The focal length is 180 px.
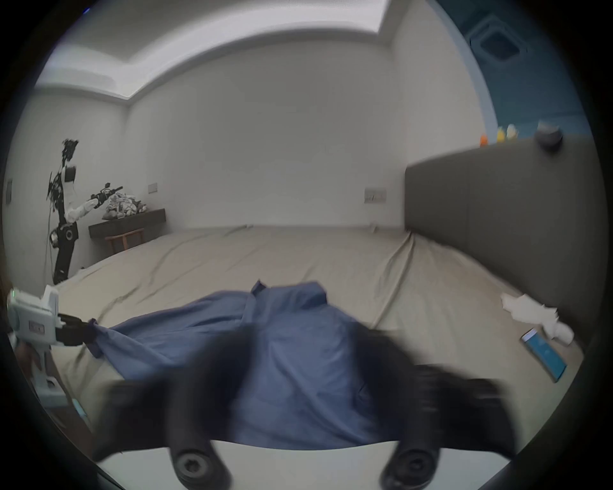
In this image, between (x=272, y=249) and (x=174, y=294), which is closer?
(x=174, y=294)

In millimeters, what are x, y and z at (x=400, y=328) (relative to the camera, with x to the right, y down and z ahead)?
(183, 161, 299)

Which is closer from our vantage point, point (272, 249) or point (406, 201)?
point (272, 249)

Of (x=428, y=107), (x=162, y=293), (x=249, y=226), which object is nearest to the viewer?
(x=162, y=293)

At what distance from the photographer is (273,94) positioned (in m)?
1.13

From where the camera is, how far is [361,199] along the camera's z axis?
1.32 m

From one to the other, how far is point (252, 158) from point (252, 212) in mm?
442

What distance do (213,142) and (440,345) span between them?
182.0cm

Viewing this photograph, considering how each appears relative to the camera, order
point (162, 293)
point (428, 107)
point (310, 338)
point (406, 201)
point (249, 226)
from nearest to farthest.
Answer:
point (310, 338), point (162, 293), point (428, 107), point (406, 201), point (249, 226)

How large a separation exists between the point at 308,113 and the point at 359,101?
0.43 m

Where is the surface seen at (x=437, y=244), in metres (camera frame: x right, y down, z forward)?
(0.706, -0.004, 0.818)

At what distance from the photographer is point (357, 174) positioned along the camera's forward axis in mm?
1268

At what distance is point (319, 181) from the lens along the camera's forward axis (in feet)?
4.29

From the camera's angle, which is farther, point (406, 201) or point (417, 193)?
point (406, 201)

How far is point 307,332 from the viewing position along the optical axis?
223 mm

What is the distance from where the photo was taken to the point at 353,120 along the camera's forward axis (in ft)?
3.78

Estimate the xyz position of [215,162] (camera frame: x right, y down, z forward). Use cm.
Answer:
(-77.6, -71.2, 131.6)

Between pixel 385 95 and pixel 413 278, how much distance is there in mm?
1477

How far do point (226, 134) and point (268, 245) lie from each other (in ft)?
3.66

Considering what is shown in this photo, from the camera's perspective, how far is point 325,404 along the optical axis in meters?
0.12

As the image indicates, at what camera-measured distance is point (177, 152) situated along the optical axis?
51.33 inches

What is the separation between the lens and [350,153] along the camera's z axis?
1229 mm

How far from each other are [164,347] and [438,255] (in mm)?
958
